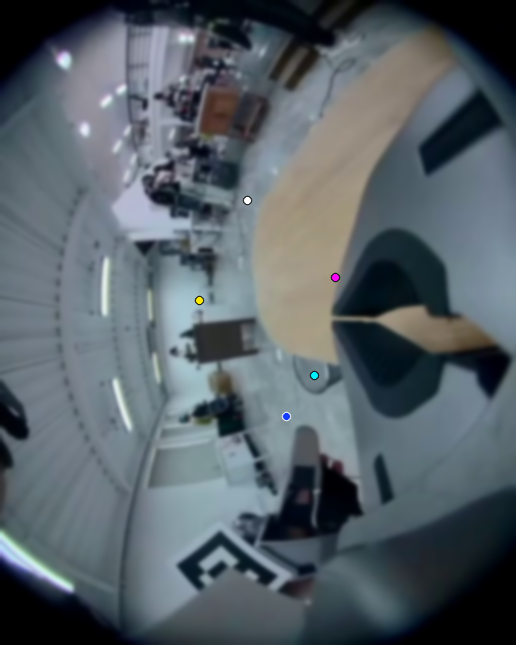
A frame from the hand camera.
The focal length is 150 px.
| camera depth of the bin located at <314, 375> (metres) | 0.70 |
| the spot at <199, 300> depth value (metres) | 5.26 |
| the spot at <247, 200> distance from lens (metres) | 1.72 |
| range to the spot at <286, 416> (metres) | 1.32 |
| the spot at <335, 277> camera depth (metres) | 0.24 |
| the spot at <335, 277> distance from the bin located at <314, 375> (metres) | 0.60 |
